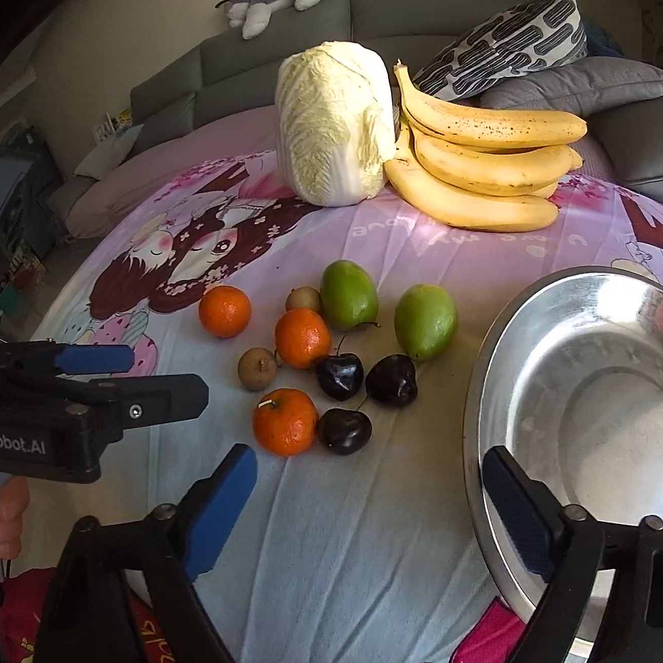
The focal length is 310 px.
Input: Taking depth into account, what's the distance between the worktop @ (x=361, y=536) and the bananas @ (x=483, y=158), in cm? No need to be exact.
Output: It comes to 28 cm.
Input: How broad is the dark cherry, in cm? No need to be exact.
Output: Maybe 3 cm.
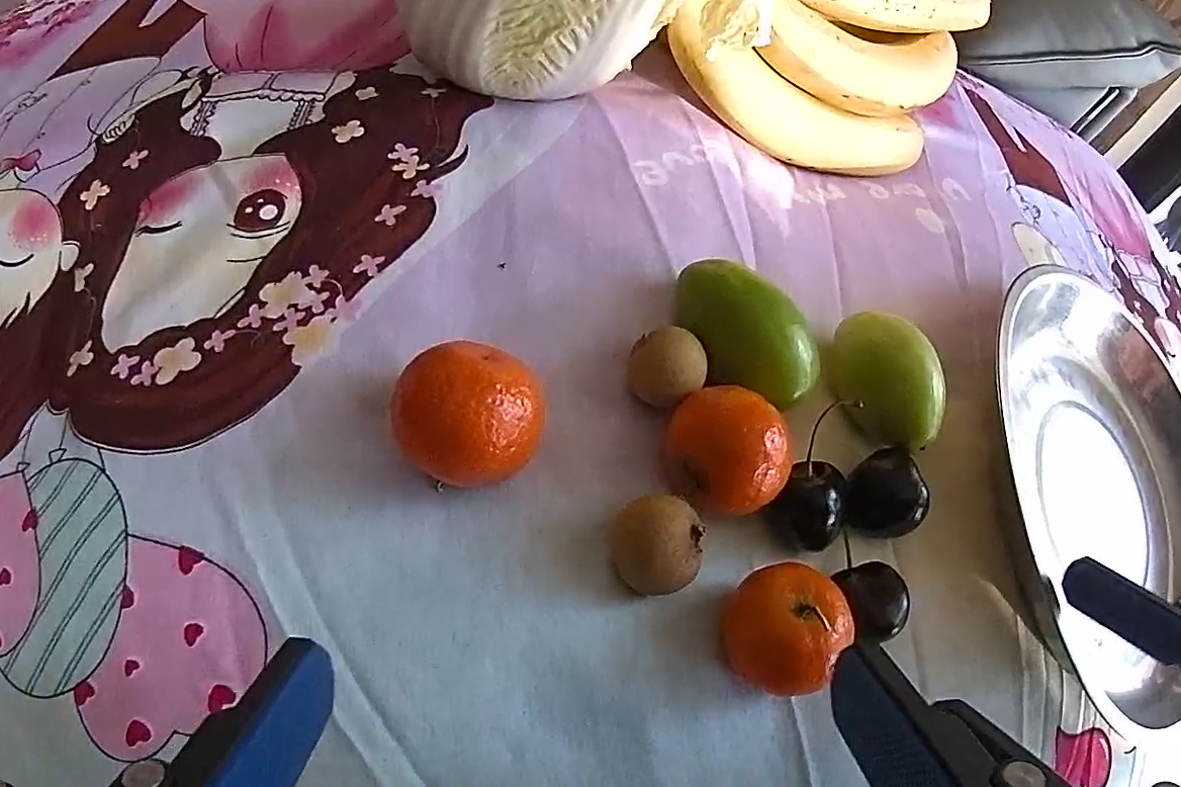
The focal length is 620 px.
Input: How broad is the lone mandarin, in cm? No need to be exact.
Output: Maybe 4 cm.
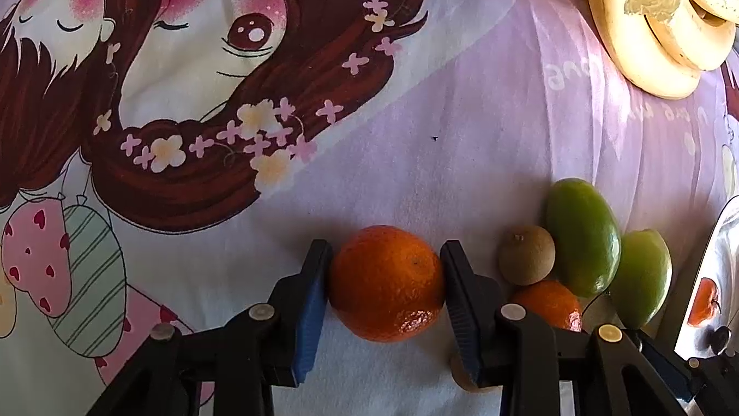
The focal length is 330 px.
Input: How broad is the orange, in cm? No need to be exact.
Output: Maybe 4 cm.
